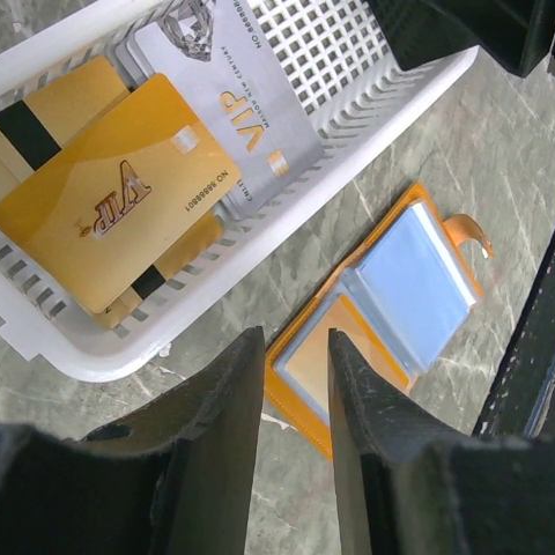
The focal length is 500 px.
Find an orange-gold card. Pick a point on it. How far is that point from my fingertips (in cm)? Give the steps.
Where the fingertips would meet: at (295, 339), depth ≈ 14.9 cm
Orange-gold card: at (134, 179), depth ≈ 19.7 cm
Forward = object depth - fingertip depth = 19.7 - 14.9 = 4.8 cm
Right of the fingertips ≈ -6.6 cm
Down from the fingertips ≈ -5.7 cm
Total distance = √(forward² + right² + down²) = √(4.8² + (-6.6)² + (-5.7)²) = 10.0 cm
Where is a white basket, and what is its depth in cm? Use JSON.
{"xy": [365, 98], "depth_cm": 28.6}
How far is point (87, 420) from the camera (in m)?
0.22
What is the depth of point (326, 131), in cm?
27.1
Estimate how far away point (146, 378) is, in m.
0.23
